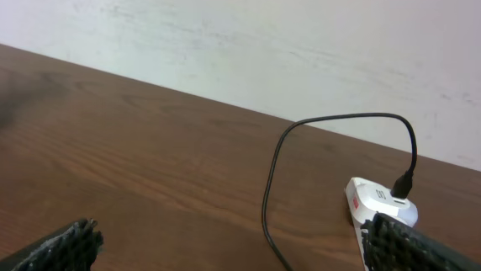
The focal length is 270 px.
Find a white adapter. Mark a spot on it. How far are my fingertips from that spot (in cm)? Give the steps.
Where the fingertips would meet: pixel (224, 242), depth: about 9.5 cm
White adapter: pixel (371, 199), depth: about 32.2 cm
Ahead = object depth - fingertip depth = 32.2 - 9.5 = 22.7 cm
Right of the fingertips: about 17.3 cm
Down from the fingertips: about 3.3 cm
Total distance = sqrt(ahead^2 + right^2 + down^2) = sqrt(22.7^2 + 17.3^2 + 3.3^2) = 28.7 cm
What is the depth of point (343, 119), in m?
0.589
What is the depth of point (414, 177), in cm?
49.1
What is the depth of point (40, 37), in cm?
65.5
